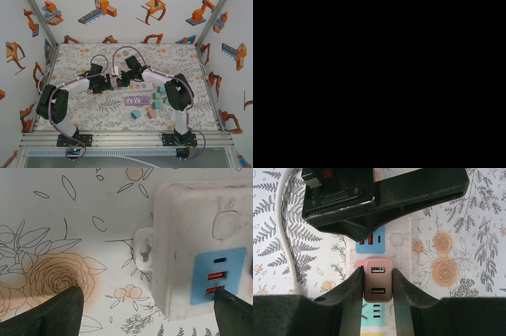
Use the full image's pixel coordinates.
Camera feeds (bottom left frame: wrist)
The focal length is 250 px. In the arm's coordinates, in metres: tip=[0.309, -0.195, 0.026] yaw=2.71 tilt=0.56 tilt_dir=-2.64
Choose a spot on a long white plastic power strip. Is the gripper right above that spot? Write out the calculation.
Long white plastic power strip: at (250, 202)
Going straight down, the gripper lands at: (137, 278)
Offset right in the picture: about 0.051 m
Offset up in the picture: about 0.052 m
Picture right, in the arm's axes = (cos(yaw), sin(yaw)) = (cos(2.71), sin(2.71)) = (-0.908, 0.418)
Picture up, in the arm's axes = (-sin(yaw), cos(yaw)) = (-0.418, -0.908)
Move = offset right * picture right + offset up * picture up = 0.051 * (-0.908, 0.418) + 0.052 * (-0.418, -0.908) = (-0.068, -0.026) m
Goal = tip + move = (0.309, -0.195) + (-0.068, -0.026) = (0.241, -0.221) m
Distance to move = sqrt((-0.068)^2 + (-0.026)^2) = 0.073 m
Lined up (within 0.02 m)? 0.073 >= 0.02, so no
